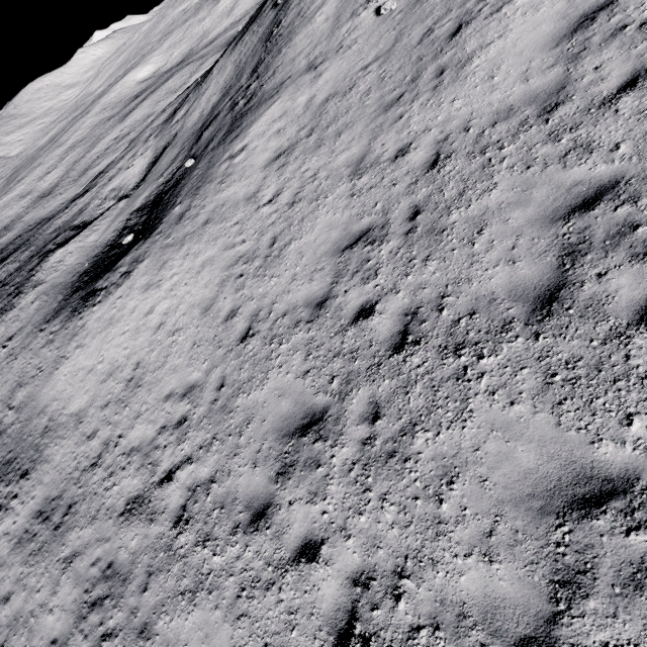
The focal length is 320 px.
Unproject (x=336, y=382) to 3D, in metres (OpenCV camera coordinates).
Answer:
(0.24, 1.11, 6.09)

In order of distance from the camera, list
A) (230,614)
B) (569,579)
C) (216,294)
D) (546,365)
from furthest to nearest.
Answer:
(216,294) > (230,614) > (546,365) > (569,579)

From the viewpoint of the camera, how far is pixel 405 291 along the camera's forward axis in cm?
606

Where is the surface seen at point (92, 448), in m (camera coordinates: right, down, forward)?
(-6.79, 3.67, 9.52)

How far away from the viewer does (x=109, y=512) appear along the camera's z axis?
26.2 ft

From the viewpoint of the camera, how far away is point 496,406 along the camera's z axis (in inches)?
176

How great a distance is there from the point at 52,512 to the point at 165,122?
30.0m

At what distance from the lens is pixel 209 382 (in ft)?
26.6

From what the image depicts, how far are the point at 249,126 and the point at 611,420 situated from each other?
1475cm

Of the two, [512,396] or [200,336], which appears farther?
[200,336]

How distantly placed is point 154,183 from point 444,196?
62.2ft

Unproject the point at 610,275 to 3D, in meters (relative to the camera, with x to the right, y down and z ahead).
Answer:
(3.86, -0.65, 4.36)

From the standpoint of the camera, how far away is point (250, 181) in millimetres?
11406

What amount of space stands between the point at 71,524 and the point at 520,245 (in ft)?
39.9

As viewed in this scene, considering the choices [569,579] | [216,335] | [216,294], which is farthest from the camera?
[216,294]

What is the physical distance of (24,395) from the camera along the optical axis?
43.9 feet

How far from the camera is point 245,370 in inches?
299

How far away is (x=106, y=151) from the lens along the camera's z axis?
2960 inches

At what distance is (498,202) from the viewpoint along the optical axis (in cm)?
572

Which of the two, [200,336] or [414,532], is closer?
[414,532]

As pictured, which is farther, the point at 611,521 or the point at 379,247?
the point at 379,247

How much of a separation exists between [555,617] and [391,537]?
1861mm

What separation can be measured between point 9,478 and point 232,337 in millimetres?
9975
